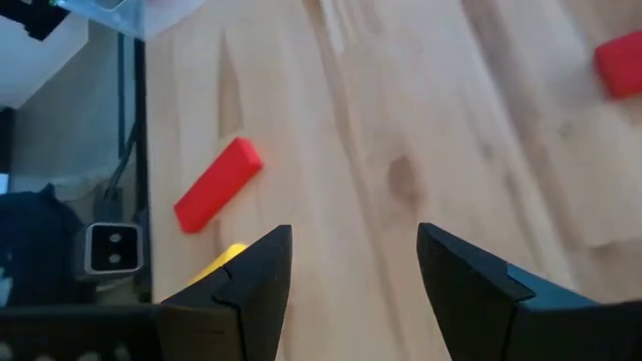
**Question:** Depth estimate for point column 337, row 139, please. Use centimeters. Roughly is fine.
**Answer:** I'd estimate 23 centimeters.

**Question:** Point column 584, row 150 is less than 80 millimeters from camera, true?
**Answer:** no

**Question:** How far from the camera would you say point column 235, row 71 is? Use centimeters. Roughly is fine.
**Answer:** The depth is 29 centimeters.

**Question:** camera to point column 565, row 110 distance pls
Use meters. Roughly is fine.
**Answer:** 0.16 meters from the camera.

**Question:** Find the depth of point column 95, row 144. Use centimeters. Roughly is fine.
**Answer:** It's roughly 213 centimeters from the lens.

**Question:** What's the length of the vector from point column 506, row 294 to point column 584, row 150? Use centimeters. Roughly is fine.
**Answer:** They're about 14 centimeters apart.

